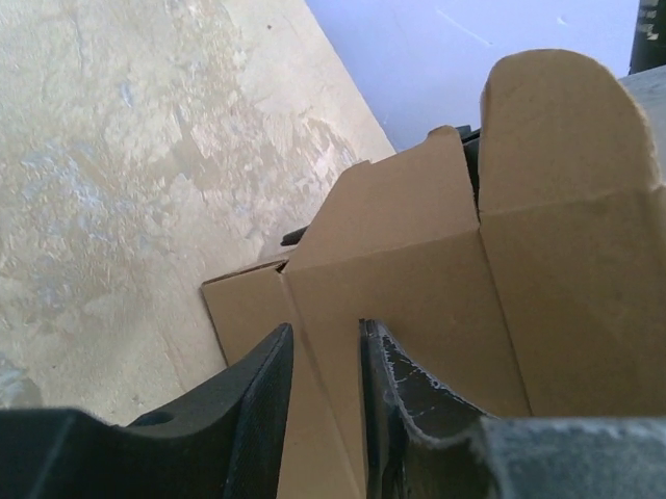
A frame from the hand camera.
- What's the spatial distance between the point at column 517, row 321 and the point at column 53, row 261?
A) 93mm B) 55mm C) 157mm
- C)
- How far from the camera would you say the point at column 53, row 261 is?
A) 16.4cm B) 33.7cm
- A)
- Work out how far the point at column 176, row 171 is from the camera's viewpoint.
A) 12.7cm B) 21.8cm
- B)
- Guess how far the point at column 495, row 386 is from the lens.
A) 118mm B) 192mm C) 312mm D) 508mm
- A)
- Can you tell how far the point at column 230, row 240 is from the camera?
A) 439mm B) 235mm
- B)
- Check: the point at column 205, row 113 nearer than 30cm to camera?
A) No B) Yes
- B)
